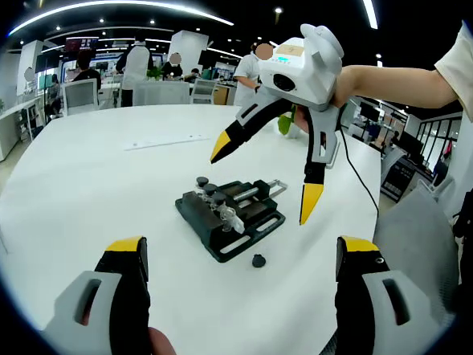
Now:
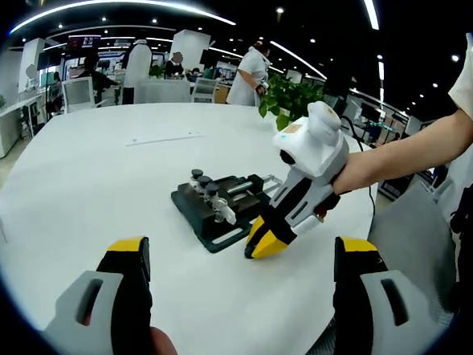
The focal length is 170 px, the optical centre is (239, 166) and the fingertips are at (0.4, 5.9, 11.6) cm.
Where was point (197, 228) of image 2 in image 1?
[204, 238]
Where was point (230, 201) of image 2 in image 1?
[238, 210]
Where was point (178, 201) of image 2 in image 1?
[183, 209]
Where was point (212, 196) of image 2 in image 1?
[219, 205]
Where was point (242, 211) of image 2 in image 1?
[249, 219]
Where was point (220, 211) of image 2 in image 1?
[228, 220]
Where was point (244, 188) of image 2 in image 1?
[250, 194]
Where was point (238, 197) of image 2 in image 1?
[244, 204]
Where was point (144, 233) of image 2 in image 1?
[142, 234]
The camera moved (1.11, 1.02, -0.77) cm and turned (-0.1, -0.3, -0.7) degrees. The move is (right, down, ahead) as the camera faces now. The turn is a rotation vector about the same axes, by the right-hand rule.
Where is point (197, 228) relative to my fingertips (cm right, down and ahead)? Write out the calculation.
In image 1: (204, 238)
Lens distortion: small
With the camera's turn undone = (204, 238) rotated by (0.1, 0.3, 0.7) degrees = (204, 237)
Shift in y = 237 - 228 = 9 px, too small to triangulate
Estimated depth: about 22.1 cm
Right of the camera: about -5.9 cm
Down from the camera: about 8.6 cm
Offset = (right, down, depth) - fingertips = (-5.9, 8.6, 22.1) - (0.4, 5.9, 11.6) = (-6.3, 2.7, 10.5) cm
Between the fingers? no
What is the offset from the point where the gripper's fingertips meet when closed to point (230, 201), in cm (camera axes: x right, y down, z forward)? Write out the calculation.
In image 1: (238, 210)
Lens distortion: small
With the camera's turn undone = (238, 210) rotated by (0.1, 0.3, 0.7) degrees = (238, 210)
Shift in y = 210 - 201 = 9 px, too small to triangulate
Estimated depth: about 24.5 cm
Right of the camera: about -1.3 cm
Down from the camera: about 5.2 cm
Offset = (right, down, depth) - fingertips = (-1.3, 5.2, 24.5) - (0.4, 5.9, 11.6) = (-1.7, -0.7, 12.9) cm
Between the fingers? no
